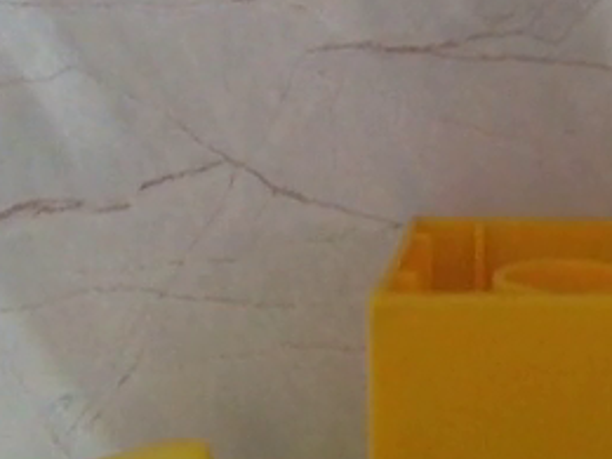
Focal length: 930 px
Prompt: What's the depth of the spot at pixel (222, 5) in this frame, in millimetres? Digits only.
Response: 99

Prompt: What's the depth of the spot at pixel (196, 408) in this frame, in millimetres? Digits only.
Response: 108

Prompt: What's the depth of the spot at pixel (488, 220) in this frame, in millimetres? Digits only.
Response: 93

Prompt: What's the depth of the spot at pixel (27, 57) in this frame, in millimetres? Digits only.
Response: 104

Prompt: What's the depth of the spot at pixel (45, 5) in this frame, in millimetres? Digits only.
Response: 102

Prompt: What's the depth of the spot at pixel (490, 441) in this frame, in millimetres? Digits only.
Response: 65

